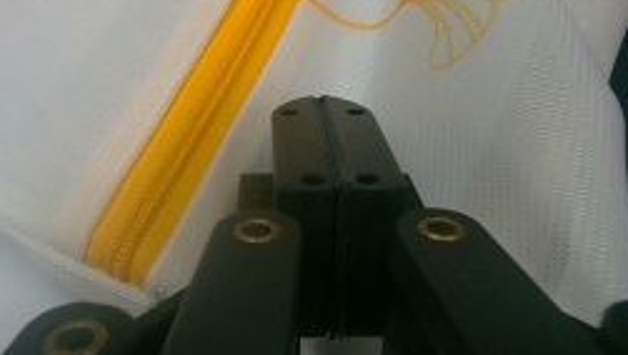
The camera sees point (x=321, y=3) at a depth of 12.5 cm.
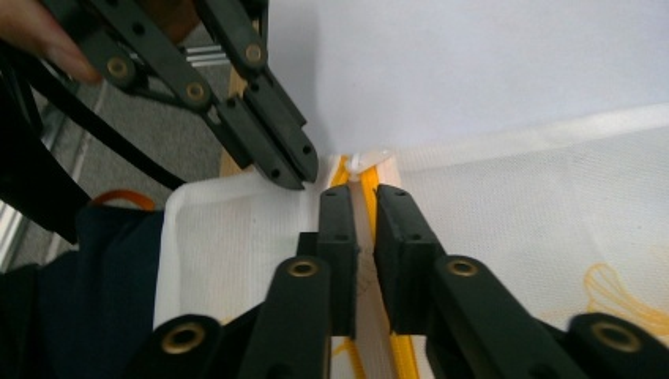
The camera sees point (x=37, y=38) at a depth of 11.4 cm.
